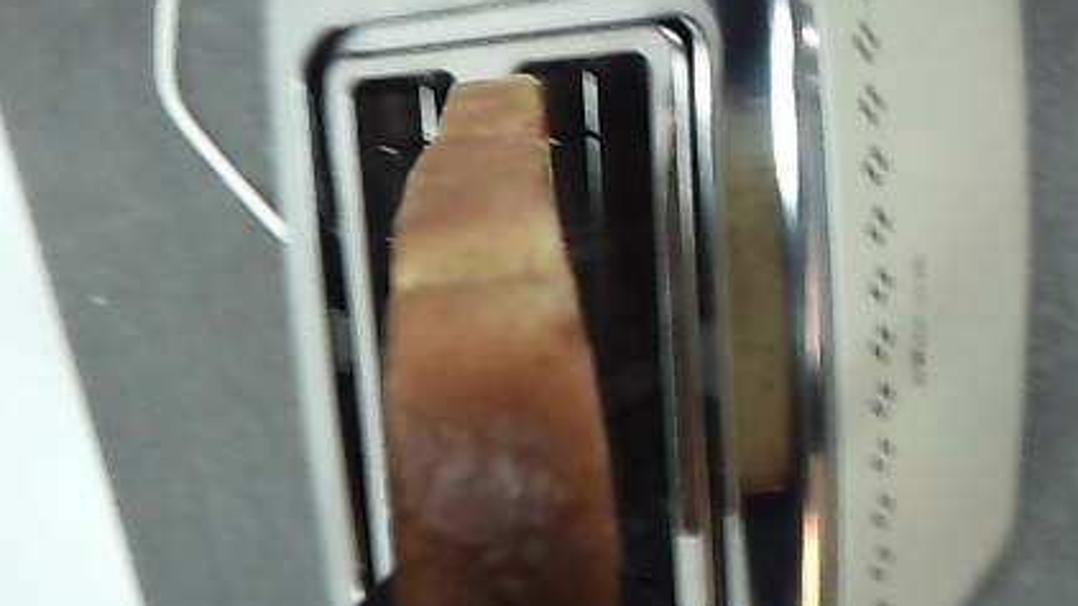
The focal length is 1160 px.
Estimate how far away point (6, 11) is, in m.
0.675
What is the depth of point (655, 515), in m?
0.261
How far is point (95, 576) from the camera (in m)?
0.716
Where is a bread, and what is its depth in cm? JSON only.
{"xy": [489, 395], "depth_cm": 8.6}
